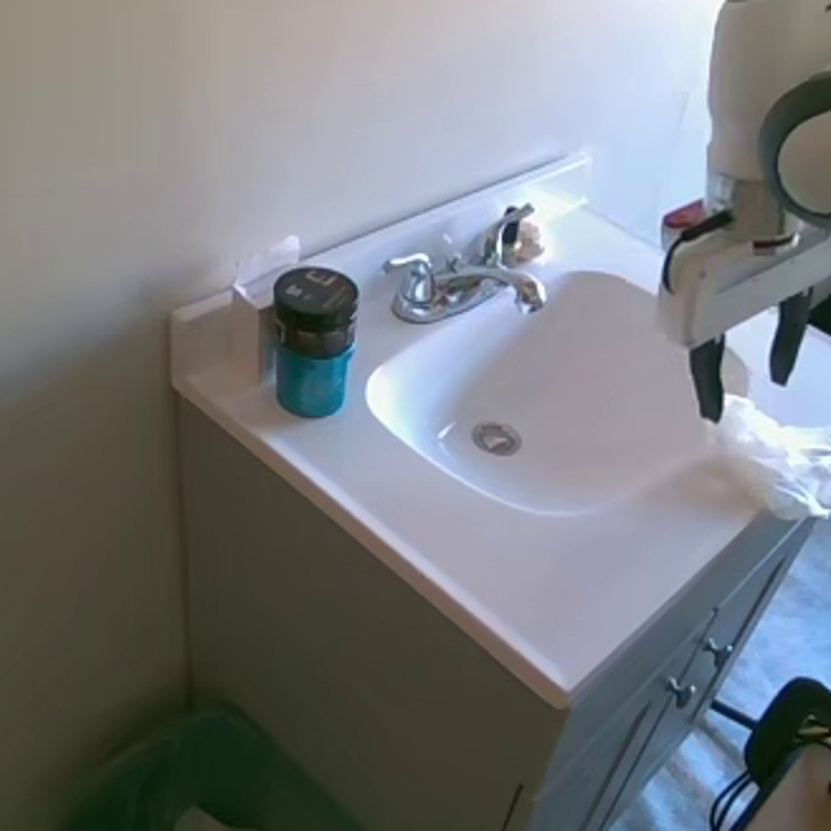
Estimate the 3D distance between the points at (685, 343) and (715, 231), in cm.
8.7
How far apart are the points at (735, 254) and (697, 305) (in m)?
0.048
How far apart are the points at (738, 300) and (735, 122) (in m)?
0.142
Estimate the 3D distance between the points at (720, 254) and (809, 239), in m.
0.106
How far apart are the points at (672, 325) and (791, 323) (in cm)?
15.0
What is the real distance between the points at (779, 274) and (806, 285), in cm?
4.2
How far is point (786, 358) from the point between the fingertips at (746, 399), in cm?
4.9
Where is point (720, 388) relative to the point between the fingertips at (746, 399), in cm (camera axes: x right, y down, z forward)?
-3.6, -0.6, -4.6
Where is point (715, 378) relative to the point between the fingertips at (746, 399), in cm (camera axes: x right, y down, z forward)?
-4.3, -1.4, -5.6
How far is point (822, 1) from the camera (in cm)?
66.7
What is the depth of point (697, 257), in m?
0.760
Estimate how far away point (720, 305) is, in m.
0.788
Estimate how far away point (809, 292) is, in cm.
85.8
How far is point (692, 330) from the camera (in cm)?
78.3
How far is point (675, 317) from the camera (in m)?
0.776
